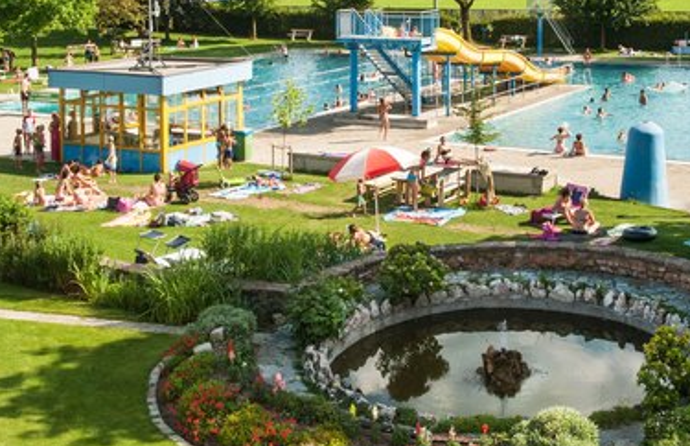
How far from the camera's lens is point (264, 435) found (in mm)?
12741

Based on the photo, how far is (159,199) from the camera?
26.3 m

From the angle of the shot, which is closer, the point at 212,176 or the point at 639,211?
the point at 639,211

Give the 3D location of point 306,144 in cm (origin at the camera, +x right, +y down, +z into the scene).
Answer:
(-130, -263, 3636)

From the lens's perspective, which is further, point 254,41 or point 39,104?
point 254,41

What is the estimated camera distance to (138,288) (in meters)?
18.8

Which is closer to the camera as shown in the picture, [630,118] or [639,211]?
[639,211]

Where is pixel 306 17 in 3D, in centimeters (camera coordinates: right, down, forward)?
(-268, -1425, 7481)

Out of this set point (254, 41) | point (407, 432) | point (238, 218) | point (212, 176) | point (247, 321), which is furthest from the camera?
point (254, 41)

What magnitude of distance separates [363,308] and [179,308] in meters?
3.07

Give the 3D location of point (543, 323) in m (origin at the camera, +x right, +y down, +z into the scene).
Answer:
(3.45, 1.74, 19.09)

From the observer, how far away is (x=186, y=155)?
3178 centimetres

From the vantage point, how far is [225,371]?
14.8m

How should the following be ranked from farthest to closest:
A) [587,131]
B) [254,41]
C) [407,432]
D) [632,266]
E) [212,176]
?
[254,41]
[587,131]
[212,176]
[632,266]
[407,432]

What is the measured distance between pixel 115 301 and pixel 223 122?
14463 millimetres

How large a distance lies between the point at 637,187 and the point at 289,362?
13.1 metres

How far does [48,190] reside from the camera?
28855mm

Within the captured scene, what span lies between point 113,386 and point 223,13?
212 feet

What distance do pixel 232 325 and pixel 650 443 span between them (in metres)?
6.31

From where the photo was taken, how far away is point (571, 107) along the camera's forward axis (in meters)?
46.8

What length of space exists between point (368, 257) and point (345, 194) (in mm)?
7880

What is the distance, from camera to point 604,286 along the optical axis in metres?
19.8

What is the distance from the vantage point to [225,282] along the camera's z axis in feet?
60.3
